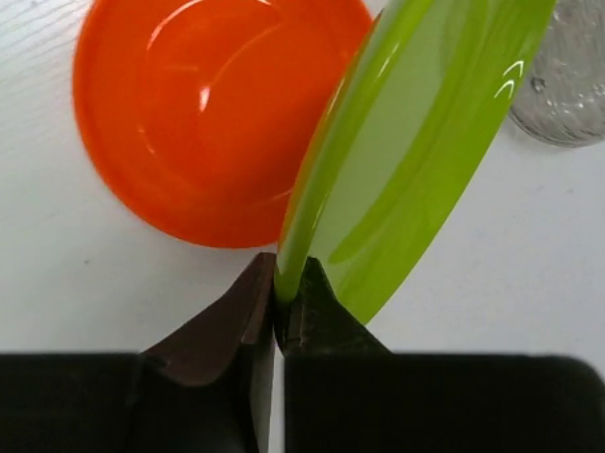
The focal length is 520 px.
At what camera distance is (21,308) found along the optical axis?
26.5 cm

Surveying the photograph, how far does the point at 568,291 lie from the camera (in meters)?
0.346

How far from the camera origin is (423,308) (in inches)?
12.66

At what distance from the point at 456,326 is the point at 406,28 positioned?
10.40 inches

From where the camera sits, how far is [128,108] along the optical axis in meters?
0.247

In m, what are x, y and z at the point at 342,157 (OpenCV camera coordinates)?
(0.008, -0.014, 0.105)

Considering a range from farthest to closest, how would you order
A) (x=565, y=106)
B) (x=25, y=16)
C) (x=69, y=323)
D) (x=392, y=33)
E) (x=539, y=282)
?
(x=539, y=282), (x=565, y=106), (x=69, y=323), (x=25, y=16), (x=392, y=33)

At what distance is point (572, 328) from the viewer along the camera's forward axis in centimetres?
35.4

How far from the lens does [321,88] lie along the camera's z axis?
26.8 cm

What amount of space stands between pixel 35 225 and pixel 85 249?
0.086 ft

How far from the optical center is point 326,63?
10.44 inches

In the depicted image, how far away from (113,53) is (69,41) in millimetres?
24

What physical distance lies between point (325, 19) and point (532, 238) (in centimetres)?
18.8

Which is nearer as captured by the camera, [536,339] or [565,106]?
[565,106]

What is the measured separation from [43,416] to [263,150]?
0.243 meters

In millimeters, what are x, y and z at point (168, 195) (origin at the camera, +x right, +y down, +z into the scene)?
(-67, -15, 261)

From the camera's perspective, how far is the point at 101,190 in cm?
26.0

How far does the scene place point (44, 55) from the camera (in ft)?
0.784

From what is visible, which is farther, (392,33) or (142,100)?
(142,100)

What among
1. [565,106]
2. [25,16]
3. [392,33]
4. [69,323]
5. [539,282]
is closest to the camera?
[392,33]

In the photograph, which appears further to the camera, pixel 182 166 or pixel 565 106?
pixel 565 106

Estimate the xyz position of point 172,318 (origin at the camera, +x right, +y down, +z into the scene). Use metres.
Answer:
(-0.070, 0.049, 0.285)

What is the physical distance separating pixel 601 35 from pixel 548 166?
0.081m
